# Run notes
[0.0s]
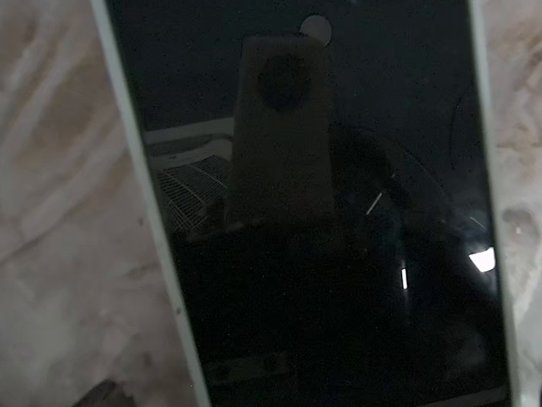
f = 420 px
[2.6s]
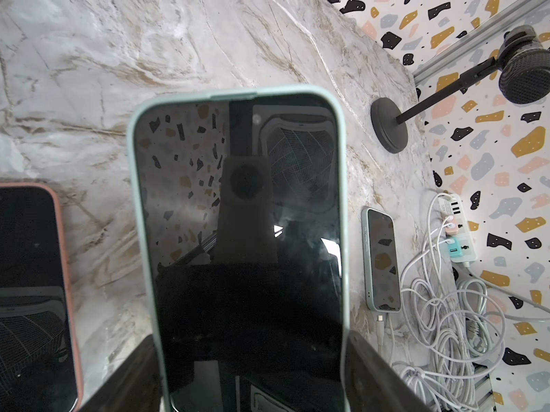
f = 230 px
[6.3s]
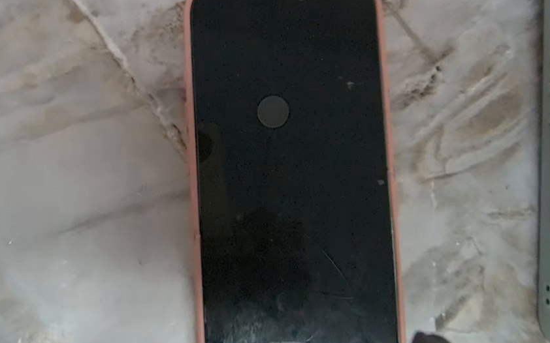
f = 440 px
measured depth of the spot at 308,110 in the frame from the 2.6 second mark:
7.8cm.
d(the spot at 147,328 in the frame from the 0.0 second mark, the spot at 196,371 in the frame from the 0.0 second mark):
1.6cm.
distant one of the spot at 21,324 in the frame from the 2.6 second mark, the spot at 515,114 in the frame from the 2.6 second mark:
The spot at 515,114 in the frame from the 2.6 second mark.
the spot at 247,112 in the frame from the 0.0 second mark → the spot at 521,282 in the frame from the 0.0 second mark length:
7.9cm.
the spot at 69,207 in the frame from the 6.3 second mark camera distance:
15.7cm.
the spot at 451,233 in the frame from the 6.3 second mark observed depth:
18.4cm.
